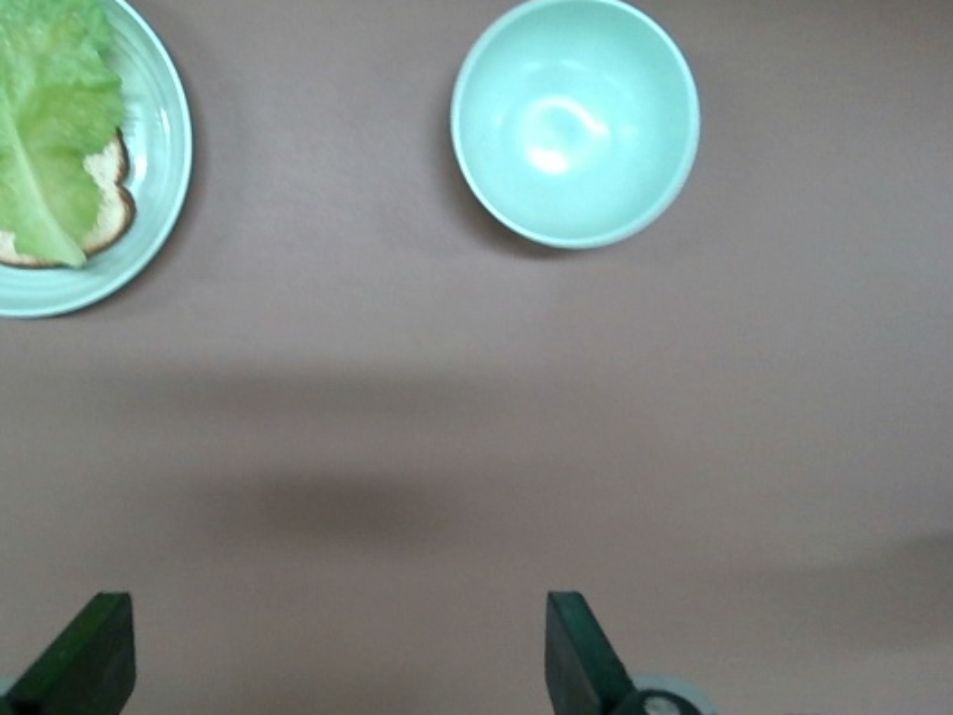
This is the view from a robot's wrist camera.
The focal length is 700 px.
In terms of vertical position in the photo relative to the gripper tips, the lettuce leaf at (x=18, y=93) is further up.
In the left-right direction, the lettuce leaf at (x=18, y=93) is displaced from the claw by 18.8 cm left.
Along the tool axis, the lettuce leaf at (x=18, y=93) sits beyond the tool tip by 22.8 cm.
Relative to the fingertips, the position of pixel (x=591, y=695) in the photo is lower.
